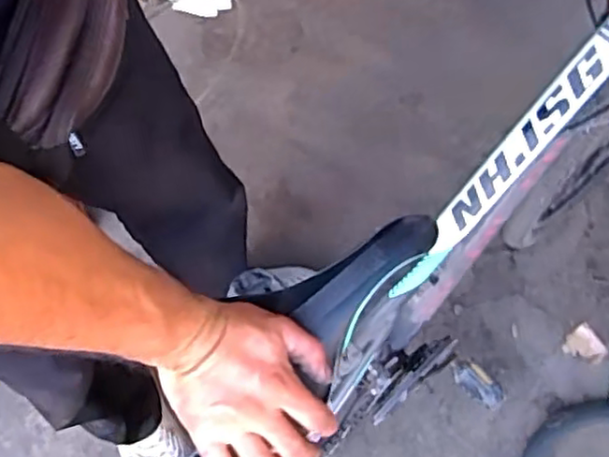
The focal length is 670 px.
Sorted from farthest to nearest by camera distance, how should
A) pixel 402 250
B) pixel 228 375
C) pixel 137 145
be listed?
pixel 137 145
pixel 402 250
pixel 228 375

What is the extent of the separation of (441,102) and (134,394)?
88.1cm

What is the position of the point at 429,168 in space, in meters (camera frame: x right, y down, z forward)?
(0.263, -0.122, 1.420)

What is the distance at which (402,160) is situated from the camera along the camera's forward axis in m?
1.449

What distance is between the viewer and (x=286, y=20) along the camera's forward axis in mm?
1602

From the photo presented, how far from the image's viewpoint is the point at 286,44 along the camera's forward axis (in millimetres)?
1583

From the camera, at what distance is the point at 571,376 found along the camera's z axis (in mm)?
1245

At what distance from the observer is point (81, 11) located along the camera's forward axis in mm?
496

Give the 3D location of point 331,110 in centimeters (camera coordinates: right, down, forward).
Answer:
(6.3, -25.4, 153.5)

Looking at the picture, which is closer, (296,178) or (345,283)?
(345,283)

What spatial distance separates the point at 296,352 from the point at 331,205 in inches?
36.83

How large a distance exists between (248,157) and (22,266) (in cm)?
117.3

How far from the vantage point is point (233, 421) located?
0.480 m

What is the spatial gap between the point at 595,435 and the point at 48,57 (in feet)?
3.642

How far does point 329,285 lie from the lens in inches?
21.94

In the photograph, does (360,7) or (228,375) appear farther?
(360,7)

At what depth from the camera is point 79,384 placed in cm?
82.6

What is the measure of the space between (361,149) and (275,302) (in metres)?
0.969

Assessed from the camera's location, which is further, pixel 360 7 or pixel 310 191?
pixel 360 7

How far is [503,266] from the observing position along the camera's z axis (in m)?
1.337

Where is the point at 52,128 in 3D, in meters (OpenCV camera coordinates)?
(-0.175, -0.067, 0.494)

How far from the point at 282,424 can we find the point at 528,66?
117.3 centimetres

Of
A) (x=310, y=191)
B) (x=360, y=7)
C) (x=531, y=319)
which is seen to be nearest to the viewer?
(x=531, y=319)
